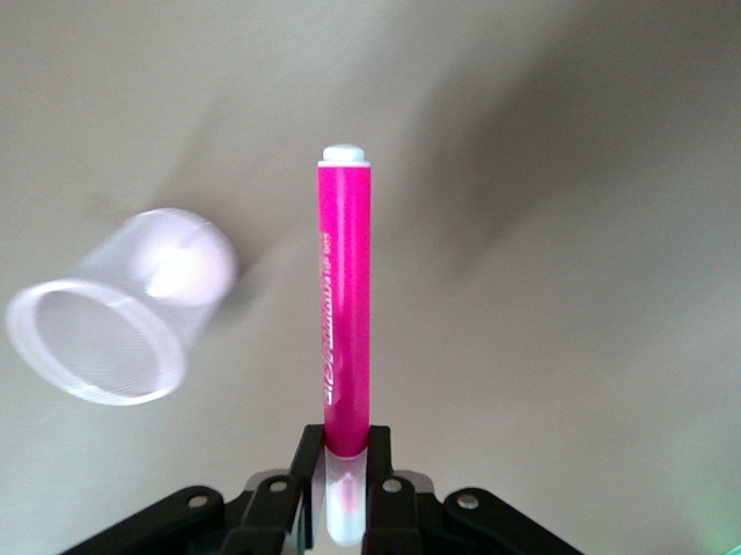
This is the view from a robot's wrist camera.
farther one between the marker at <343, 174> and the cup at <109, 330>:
cup
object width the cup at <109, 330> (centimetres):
9.2
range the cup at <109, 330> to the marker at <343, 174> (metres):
0.236
